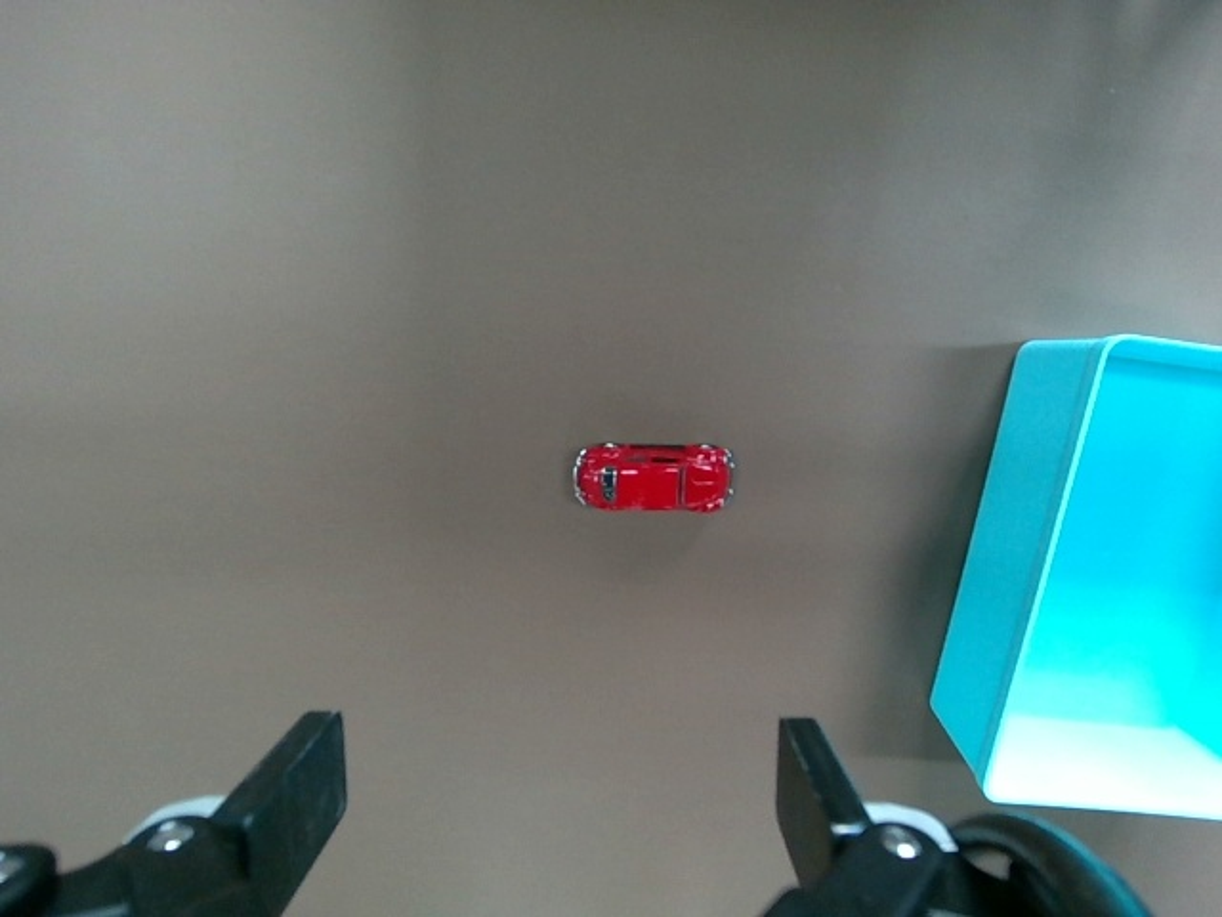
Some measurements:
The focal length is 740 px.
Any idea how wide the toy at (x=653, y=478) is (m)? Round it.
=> 0.05m
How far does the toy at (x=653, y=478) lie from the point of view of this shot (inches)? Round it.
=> 20in
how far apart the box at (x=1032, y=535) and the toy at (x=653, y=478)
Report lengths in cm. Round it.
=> 25cm
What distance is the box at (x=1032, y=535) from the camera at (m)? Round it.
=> 0.48m
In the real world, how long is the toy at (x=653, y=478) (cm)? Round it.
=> 11cm
